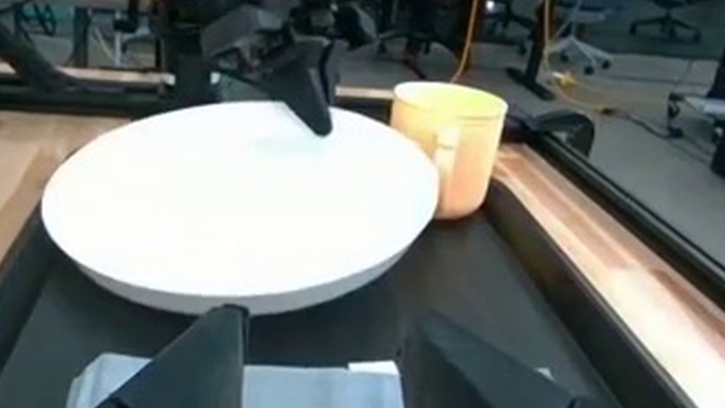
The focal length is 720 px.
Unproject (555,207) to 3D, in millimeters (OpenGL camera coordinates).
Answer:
(163, -3, -647)

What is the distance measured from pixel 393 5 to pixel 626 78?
1.95 meters

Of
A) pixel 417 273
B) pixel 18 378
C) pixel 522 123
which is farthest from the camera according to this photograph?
pixel 522 123

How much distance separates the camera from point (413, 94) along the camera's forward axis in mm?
576

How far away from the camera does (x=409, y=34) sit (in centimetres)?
386.9

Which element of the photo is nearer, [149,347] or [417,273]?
[149,347]

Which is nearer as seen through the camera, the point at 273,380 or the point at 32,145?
the point at 273,380

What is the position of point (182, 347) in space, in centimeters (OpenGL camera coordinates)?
(-2.3, -1.8, -8.8)

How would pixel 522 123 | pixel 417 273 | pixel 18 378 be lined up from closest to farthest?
1. pixel 18 378
2. pixel 417 273
3. pixel 522 123

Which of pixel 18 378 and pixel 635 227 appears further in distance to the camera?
pixel 635 227

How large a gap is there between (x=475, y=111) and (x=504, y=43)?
4318mm

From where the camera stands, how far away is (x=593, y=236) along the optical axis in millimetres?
601

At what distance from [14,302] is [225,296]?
11.7 cm

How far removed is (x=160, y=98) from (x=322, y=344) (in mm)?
417

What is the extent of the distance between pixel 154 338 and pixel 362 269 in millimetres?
120

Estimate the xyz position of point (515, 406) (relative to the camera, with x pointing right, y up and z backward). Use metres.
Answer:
(0.015, -0.020, -0.075)

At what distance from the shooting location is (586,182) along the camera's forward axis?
70.6 cm

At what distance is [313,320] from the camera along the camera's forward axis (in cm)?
42.5

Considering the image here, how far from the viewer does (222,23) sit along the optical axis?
517 millimetres

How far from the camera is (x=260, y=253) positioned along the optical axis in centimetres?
45.2

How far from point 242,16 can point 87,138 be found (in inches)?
8.98

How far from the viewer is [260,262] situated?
0.44m

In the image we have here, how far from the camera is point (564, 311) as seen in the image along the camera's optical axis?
47.2cm
